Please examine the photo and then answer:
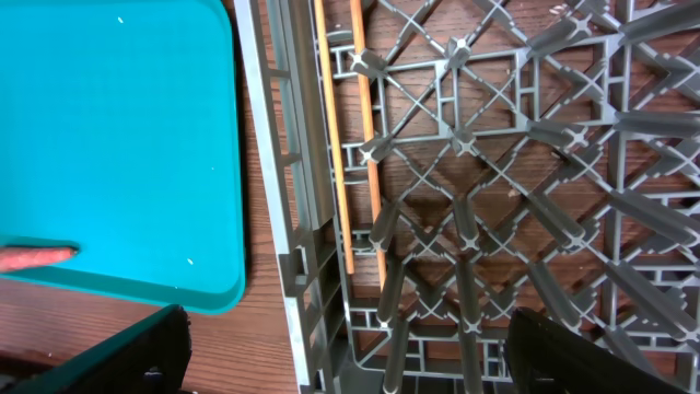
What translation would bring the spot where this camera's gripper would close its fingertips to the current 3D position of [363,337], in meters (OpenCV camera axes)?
(0.015, 0.093, 0.223)

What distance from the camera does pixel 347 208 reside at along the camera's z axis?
287 mm

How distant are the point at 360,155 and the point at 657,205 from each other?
0.19 metres

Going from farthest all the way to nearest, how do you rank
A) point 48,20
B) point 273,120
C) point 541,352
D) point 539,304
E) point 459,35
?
point 48,20 > point 539,304 > point 459,35 > point 273,120 > point 541,352

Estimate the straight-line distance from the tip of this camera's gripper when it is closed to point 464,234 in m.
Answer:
0.12

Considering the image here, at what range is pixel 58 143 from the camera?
1.201ft

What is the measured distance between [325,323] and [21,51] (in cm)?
39.7

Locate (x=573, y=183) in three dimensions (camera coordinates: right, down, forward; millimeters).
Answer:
(163, -9, 254)

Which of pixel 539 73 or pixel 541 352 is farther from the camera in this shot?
pixel 539 73

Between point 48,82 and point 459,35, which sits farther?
point 48,82

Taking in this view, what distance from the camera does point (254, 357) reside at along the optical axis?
37.2cm

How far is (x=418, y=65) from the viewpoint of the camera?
24.8 cm

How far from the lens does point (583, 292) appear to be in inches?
10.41

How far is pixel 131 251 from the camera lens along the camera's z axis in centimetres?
37.7

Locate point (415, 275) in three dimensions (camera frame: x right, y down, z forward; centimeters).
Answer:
(5.8, 6.8, 30.2)

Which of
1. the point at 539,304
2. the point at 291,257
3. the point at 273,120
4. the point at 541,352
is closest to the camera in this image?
the point at 541,352

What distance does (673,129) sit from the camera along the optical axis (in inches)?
7.05

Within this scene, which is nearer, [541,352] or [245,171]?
[541,352]

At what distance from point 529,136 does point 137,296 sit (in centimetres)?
40.1

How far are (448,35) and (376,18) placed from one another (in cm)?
5.5

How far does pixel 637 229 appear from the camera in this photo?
0.25 meters

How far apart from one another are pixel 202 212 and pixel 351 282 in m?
0.16

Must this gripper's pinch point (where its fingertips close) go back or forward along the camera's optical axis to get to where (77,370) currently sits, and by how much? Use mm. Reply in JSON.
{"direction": "back", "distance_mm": 35}

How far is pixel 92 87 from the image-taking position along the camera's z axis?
1.111 ft

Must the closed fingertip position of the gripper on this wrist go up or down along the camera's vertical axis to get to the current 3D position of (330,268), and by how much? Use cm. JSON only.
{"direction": "down", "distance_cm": 2.6}

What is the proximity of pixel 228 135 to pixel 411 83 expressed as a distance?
0.540ft

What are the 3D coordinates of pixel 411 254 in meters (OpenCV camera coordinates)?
(0.052, 0.048, 0.287)
